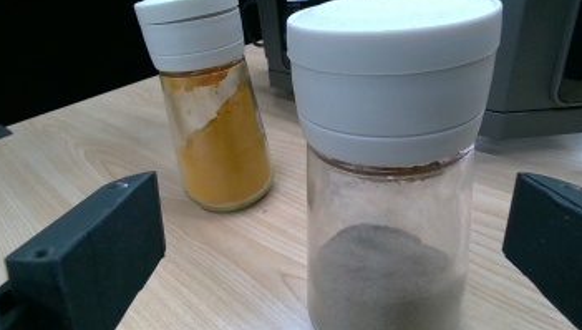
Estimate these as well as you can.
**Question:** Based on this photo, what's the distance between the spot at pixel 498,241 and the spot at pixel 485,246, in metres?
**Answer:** 0.008 metres

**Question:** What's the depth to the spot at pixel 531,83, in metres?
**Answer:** 0.223 metres

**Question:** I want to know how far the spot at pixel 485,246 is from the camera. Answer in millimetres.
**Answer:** 181 millimetres

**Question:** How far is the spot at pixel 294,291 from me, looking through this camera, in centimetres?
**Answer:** 17.3 centimetres

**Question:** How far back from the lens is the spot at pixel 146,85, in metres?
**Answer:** 0.549 metres

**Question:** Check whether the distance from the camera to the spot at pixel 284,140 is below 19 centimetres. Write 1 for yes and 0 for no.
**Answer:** 0

